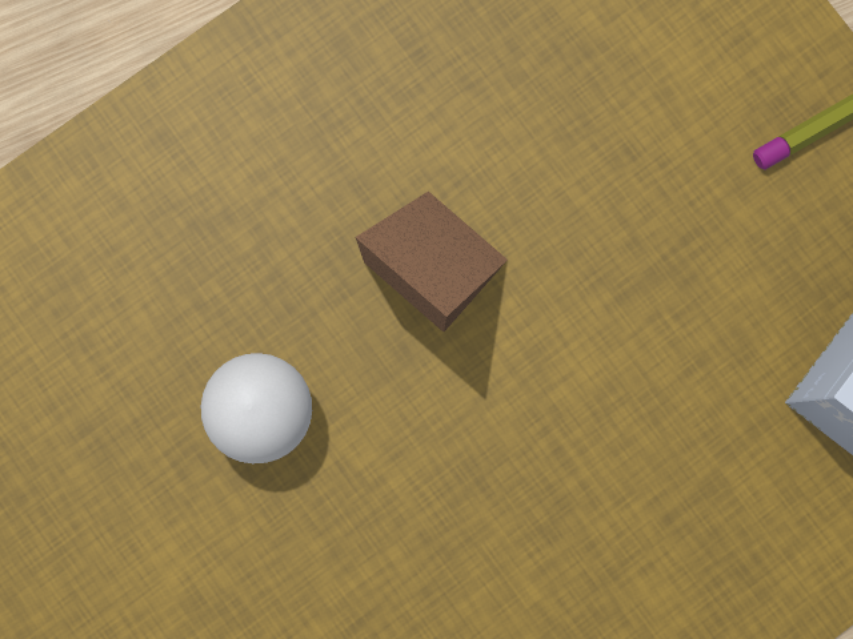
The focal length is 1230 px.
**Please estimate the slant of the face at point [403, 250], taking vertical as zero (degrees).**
32°.

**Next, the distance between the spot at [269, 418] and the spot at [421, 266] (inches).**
2.9 inches.

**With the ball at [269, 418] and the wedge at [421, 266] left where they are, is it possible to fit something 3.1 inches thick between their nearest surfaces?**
No.

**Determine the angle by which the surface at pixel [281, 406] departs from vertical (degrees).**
56°.

